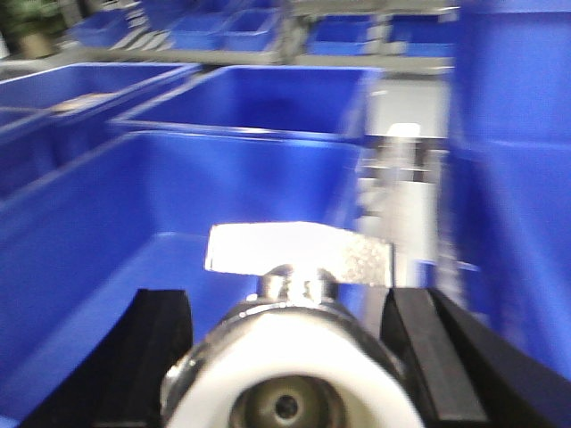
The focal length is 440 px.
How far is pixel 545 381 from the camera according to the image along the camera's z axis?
0.072m

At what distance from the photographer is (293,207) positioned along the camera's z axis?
0.611 m

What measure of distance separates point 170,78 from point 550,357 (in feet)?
2.896

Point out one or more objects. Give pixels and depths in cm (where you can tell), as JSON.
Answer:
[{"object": "blue box", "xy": [134, 224], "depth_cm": 60.8}, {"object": "roller rail", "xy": [402, 178]}]

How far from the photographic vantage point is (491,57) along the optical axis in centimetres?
49.8

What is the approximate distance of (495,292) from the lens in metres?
0.408

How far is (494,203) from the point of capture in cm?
41.8

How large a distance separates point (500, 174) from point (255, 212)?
0.319m

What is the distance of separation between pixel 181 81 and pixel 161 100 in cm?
27.5

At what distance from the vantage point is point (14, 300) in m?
0.438

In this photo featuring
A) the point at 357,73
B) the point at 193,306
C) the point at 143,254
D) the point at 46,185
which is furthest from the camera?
the point at 357,73

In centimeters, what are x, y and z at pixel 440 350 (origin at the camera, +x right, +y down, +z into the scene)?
(3.1, 3.0, 8.7)

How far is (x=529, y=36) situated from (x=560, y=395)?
1.668ft

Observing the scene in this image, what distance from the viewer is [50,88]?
107.9 centimetres

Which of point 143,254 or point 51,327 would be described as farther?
point 143,254

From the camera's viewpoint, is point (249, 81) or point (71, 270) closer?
point (71, 270)

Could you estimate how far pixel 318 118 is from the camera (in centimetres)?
100.2

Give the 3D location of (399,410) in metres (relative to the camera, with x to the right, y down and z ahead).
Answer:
(0.020, 0.037, 0.078)
